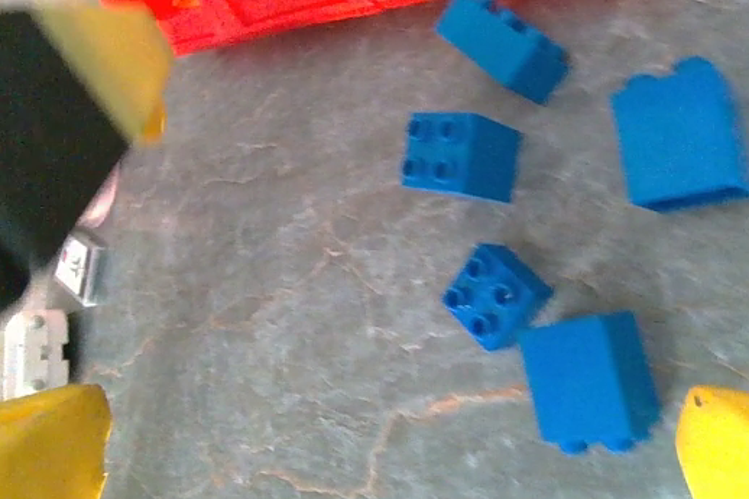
Input: If a laser pointer held at the blue block @ [684, 158] put its dot on the tall blue brick @ [460, 154], in which direction across the image was it shining, right or left?
Output: Left.
Input: Which side edge of the image is the blue block @ [684, 158] close to, right or left?
Output: Right.
